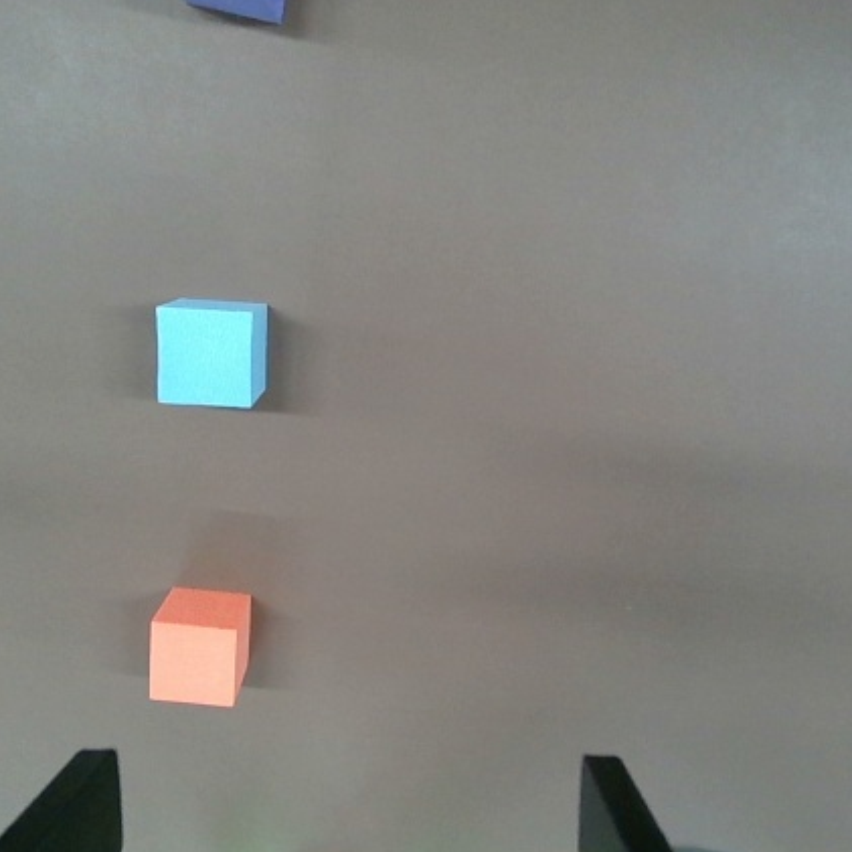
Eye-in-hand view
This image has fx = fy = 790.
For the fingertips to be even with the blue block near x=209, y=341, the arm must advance 0.329 metres.
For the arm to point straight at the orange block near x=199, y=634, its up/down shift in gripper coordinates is 0.087 metres down.
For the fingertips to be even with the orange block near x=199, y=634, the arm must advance 0.374 metres.
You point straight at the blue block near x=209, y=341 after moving 0.108 metres left and 0.111 metres up.
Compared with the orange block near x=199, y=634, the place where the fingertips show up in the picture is lower.
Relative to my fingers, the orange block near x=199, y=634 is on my left.
